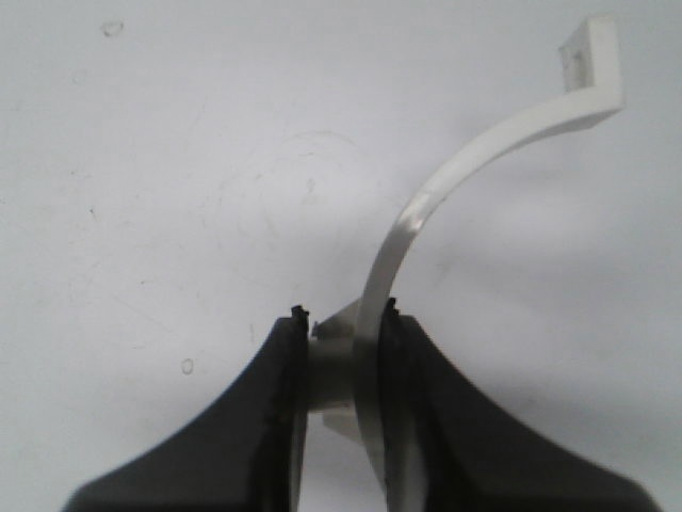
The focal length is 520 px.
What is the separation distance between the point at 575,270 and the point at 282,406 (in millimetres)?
150

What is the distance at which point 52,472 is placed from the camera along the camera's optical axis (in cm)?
20.6

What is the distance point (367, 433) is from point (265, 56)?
15.2 cm

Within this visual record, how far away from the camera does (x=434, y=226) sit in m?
0.202

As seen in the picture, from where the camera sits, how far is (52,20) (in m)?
0.220

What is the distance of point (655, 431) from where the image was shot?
0.625 ft

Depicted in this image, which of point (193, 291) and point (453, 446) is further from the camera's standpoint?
point (193, 291)

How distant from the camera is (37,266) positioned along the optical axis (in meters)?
0.212

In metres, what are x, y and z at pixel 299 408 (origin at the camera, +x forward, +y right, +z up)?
(0.109, -0.009, -0.036)

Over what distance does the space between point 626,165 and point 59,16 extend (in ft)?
0.771

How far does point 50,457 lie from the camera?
0.206 m

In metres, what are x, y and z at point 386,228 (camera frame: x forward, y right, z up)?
(0.203, 0.017, 0.001)

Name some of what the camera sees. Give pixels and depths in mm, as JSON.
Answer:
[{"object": "desk", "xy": [161, 159], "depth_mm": 212}]

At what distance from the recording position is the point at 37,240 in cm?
21.3

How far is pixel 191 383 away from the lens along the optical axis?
8.03 inches

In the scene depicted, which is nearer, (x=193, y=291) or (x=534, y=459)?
(x=534, y=459)

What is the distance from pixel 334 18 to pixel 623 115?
118 mm
